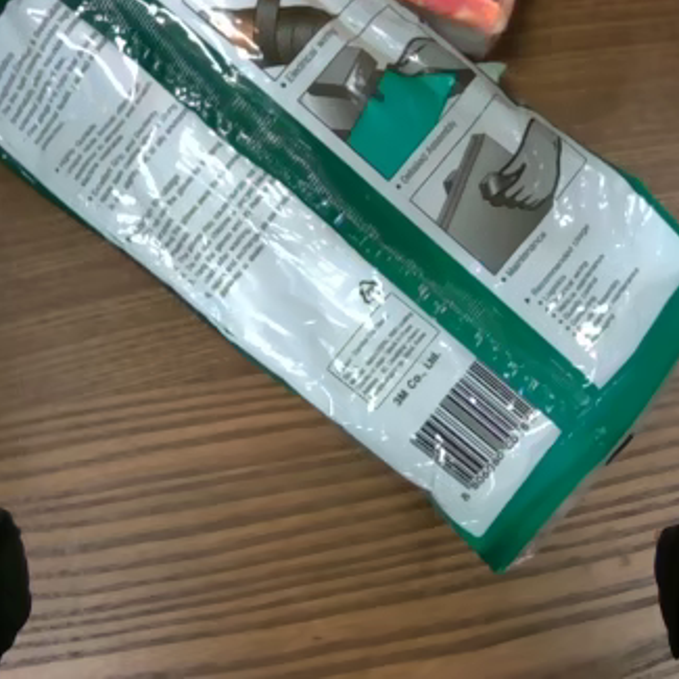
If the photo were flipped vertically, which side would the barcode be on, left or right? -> right
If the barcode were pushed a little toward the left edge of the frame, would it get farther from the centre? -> no
